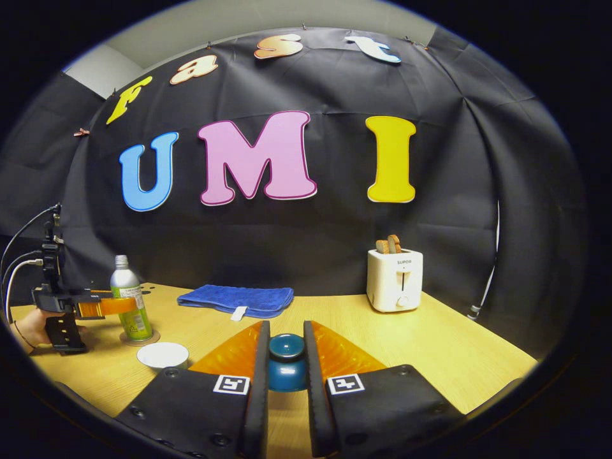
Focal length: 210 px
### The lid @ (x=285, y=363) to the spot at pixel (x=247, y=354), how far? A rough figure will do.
around 2 centimetres

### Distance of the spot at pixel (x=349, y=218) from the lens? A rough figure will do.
around 63 centimetres

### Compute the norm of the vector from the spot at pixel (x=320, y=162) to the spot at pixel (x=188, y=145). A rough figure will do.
around 50 centimetres

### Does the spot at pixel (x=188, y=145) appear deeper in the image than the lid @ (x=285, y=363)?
yep

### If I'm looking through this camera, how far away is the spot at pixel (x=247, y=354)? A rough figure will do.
around 9 centimetres

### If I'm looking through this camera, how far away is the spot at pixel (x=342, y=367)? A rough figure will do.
around 8 centimetres

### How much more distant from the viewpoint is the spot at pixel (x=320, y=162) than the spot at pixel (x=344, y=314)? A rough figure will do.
around 10 centimetres

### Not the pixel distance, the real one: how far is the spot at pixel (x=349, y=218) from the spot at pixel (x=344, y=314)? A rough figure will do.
around 33 centimetres

